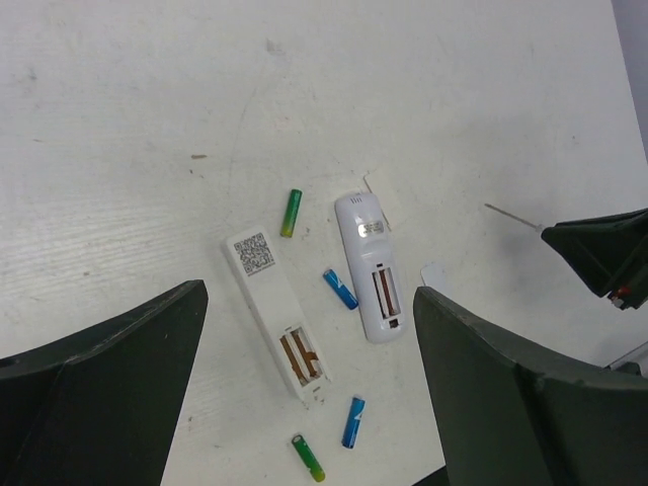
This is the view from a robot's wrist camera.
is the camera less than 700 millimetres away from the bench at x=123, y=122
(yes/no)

Yes

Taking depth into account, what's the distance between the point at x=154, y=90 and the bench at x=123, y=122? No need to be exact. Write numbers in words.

Thirty-seven millimetres

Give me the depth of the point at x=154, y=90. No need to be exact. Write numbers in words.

Three hundred seventeen millimetres

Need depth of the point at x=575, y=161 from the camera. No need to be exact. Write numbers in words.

Five hundred fifty-eight millimetres

